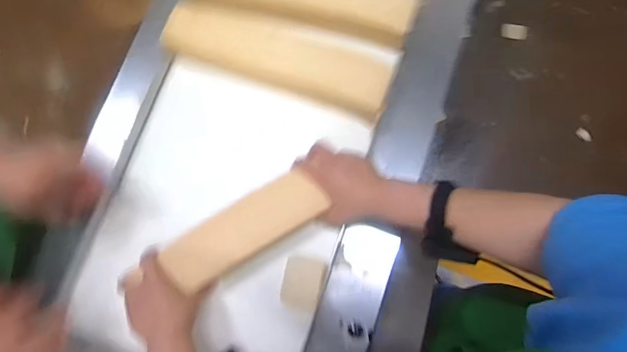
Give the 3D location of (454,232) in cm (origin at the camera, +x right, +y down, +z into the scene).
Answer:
(16.1, 6.5, 48.1)

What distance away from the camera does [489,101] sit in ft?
6.547

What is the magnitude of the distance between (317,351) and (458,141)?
1.130 metres

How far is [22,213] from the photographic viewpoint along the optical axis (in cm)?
52.5

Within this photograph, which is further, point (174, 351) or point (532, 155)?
point (532, 155)

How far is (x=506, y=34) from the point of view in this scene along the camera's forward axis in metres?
1.594

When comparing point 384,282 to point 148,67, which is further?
point 148,67

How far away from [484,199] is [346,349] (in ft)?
0.945

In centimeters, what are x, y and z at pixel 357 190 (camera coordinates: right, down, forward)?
(6.0, 1.9, 57.2)

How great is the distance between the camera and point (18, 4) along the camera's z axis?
206.4cm

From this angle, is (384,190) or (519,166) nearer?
(384,190)

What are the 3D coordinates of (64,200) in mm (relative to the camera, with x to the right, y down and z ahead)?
(-334, 33, 565)

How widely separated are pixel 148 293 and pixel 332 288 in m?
0.252

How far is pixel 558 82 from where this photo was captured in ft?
6.092

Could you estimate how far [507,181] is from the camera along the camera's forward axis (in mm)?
2070

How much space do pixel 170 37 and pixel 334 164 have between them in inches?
13.51

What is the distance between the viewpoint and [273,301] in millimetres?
620

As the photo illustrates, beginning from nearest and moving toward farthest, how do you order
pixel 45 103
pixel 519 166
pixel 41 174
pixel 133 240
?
pixel 41 174 < pixel 133 240 < pixel 45 103 < pixel 519 166

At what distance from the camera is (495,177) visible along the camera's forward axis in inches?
82.04

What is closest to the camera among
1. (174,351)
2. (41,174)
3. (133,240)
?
(174,351)

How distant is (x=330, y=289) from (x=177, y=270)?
21.9 centimetres

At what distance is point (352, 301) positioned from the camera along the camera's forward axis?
0.608 meters

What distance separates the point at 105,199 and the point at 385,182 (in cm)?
44.5
